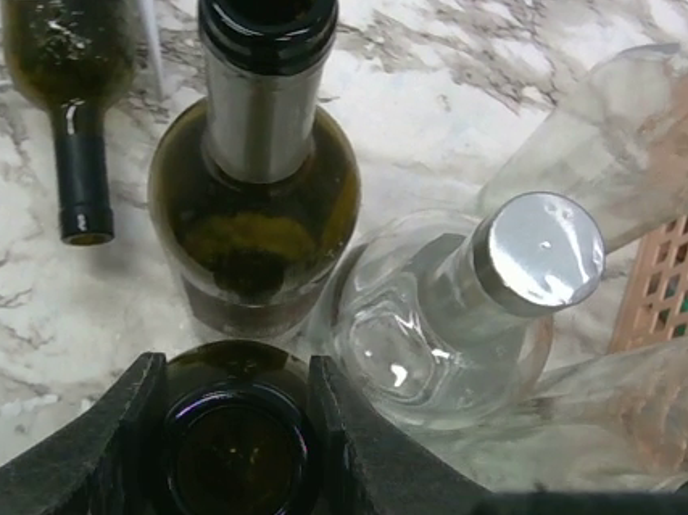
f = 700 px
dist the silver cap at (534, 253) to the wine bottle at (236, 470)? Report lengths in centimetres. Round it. 11 centimetres.
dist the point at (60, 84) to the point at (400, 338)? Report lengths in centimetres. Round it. 23 centimetres.
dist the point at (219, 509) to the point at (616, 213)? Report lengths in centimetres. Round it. 23 centimetres.
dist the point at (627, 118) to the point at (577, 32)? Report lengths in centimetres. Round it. 27 centimetres.
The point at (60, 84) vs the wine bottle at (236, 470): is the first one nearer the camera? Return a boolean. False
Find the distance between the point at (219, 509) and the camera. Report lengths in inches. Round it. 4 inches.
